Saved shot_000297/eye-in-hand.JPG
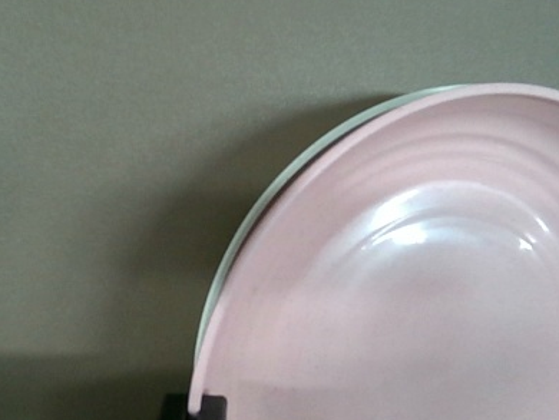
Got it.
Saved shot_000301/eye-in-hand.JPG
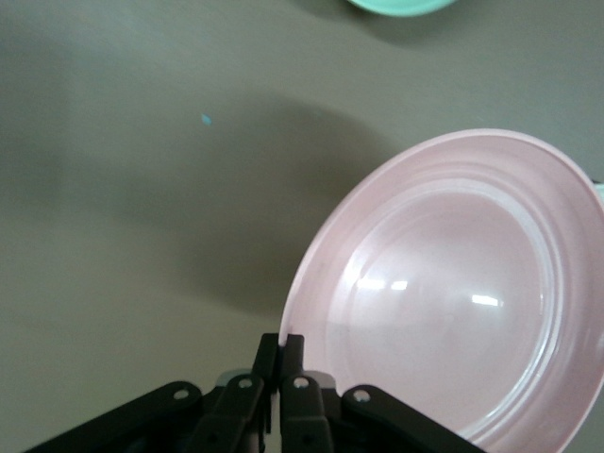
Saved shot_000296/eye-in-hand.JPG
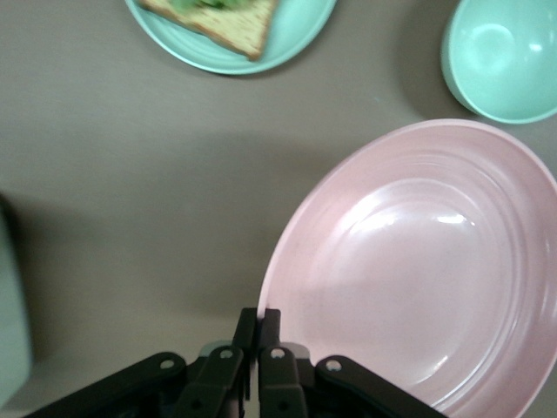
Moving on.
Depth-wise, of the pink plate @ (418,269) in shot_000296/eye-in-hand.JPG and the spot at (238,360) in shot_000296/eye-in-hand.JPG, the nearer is the spot at (238,360) in shot_000296/eye-in-hand.JPG.
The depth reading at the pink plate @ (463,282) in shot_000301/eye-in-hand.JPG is 192 millimetres.
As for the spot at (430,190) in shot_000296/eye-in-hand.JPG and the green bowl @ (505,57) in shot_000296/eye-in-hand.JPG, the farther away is the green bowl @ (505,57) in shot_000296/eye-in-hand.JPG.
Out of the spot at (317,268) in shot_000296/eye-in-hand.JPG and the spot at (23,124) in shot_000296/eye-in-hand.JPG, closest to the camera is the spot at (317,268) in shot_000296/eye-in-hand.JPG.
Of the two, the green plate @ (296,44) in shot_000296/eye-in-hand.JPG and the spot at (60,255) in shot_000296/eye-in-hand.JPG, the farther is the spot at (60,255) in shot_000296/eye-in-hand.JPG.
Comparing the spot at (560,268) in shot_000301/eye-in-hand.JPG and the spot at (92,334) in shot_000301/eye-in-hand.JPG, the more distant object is the spot at (92,334) in shot_000301/eye-in-hand.JPG.
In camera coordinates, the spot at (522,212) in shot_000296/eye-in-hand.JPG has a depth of 189 millimetres.
